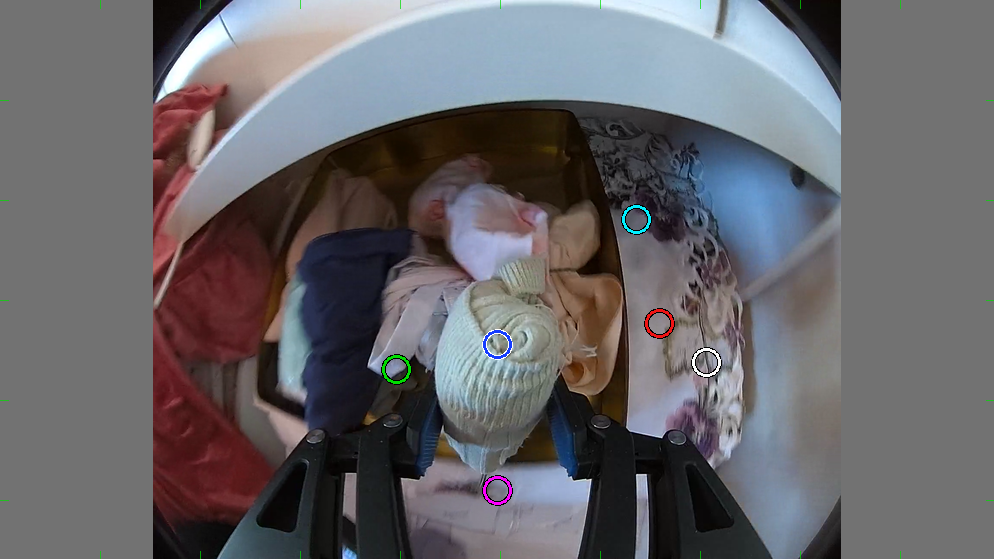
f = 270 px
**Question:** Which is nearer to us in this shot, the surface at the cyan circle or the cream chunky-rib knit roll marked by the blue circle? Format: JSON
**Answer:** {"answer": "cream chunky-rib knit roll marked by the blue circle"}

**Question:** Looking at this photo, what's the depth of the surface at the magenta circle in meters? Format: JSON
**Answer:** {"answer_m": 0.138}

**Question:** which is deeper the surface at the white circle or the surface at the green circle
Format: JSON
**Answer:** {"answer": "surface at the white circle"}

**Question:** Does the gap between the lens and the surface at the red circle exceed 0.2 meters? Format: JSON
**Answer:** {"answer": false}

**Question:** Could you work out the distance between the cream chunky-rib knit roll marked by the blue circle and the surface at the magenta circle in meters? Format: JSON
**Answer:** {"answer_m": 0.123}

